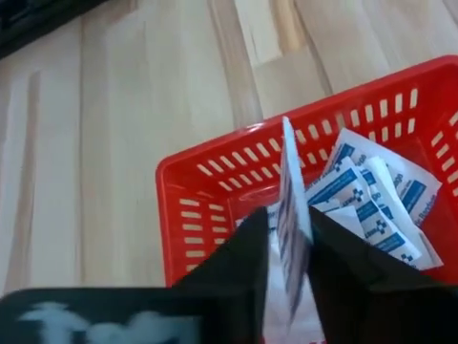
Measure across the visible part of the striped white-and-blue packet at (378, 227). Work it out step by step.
True size ≈ 5.4 cm
Opposite edges: (324, 176), (414, 261)
Apparent size = √((414 - 324)² + (261 - 176)²) = 124 px
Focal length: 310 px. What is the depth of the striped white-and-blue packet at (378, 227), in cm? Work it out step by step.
Depth = focal length · true size / apparent size = 310 · 5.4 / 124 = 13.5 cm
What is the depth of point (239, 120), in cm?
22.3
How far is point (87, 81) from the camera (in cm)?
29.3
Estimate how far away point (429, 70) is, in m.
0.130
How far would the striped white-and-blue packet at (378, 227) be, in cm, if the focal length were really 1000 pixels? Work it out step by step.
Depth = focal length · true size / apparent size = 1000 · 5.4 / 124 = 43.5 cm
